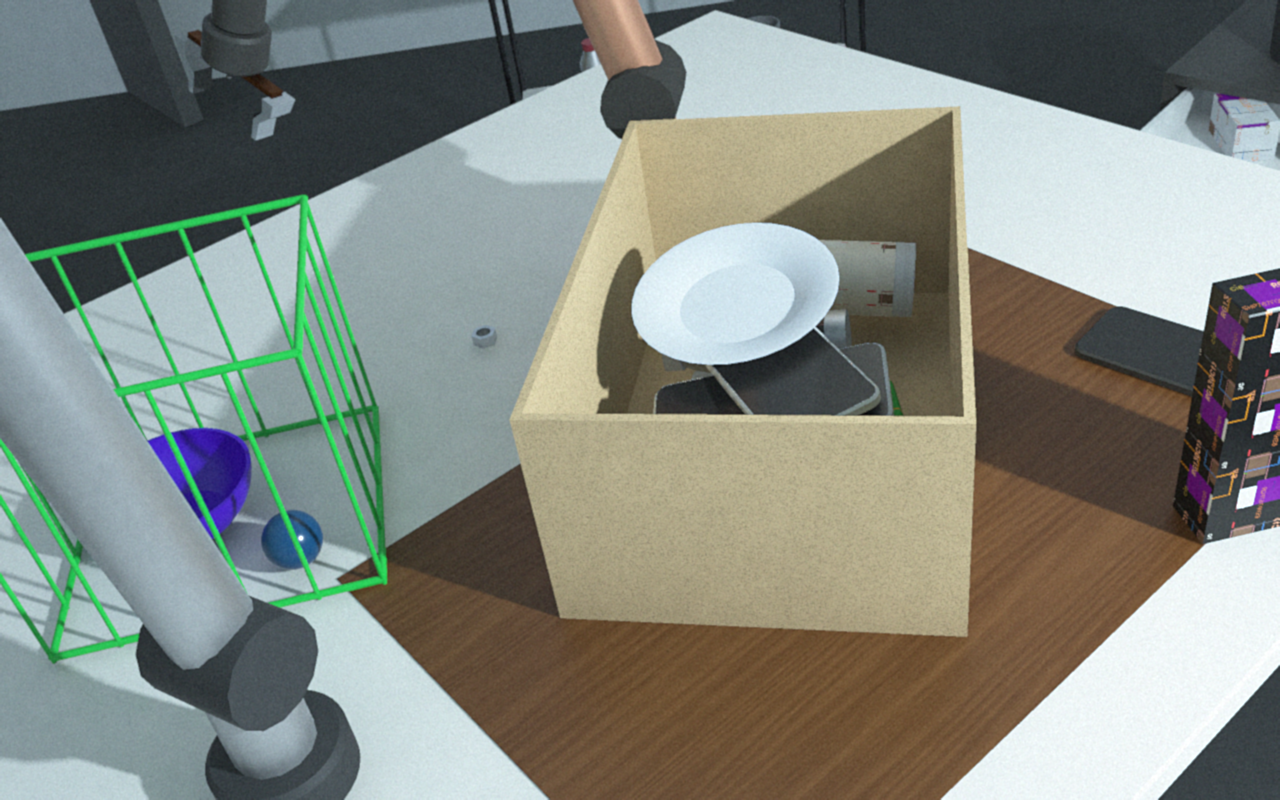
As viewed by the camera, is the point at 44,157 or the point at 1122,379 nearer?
the point at 1122,379

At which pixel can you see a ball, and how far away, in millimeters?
(283, 543), 859 millimeters

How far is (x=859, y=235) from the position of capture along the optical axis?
3.358ft

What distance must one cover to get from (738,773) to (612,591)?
0.145 meters

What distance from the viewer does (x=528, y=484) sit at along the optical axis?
2.438 ft

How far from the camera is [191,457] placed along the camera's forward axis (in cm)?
96.9

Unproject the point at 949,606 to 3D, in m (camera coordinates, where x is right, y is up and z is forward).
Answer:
(0.187, -0.125, 0.745)

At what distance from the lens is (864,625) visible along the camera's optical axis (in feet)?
2.522

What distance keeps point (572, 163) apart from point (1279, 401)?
798 millimetres

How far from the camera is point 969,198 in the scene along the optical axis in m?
1.166

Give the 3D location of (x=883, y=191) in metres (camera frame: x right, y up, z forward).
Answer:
(0.196, 0.168, 0.994)

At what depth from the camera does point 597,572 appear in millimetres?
782

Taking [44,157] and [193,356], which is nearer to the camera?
[193,356]

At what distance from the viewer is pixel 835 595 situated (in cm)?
75.6

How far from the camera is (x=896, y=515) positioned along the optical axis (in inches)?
27.80

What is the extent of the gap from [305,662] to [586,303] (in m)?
0.310

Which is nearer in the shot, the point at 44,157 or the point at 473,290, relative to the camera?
the point at 473,290

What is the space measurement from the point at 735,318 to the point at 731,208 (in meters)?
0.203
